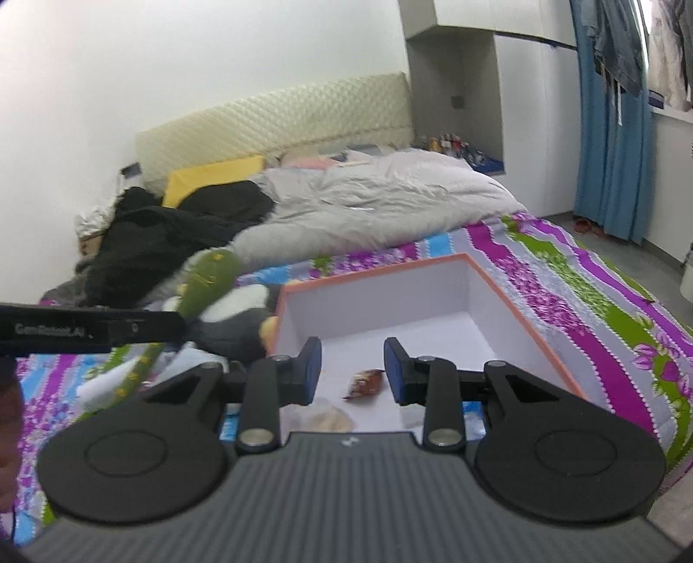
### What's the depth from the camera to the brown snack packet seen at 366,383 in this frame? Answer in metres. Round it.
0.42 metres

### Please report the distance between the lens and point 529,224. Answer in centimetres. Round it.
83 centimetres

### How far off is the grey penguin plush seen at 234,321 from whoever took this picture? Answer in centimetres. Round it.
48 centimetres

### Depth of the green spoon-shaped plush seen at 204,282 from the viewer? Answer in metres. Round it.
0.53 metres

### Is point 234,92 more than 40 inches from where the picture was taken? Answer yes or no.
yes

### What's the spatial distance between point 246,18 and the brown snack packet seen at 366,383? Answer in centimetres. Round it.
222 centimetres

